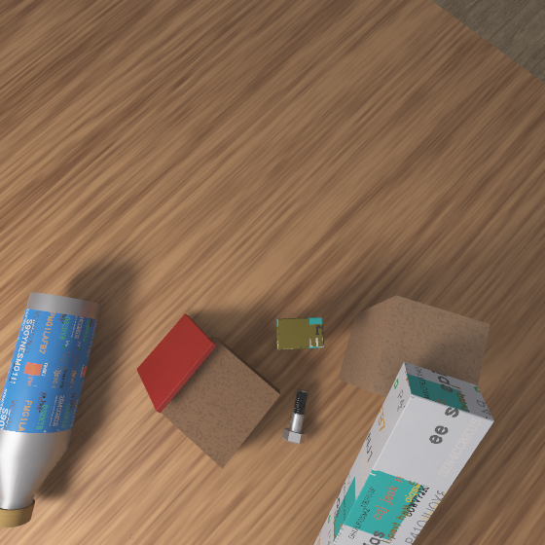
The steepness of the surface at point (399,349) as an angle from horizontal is 0°.
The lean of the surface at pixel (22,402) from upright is 86°.
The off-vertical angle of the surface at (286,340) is 90°.
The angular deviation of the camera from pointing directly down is 12°.
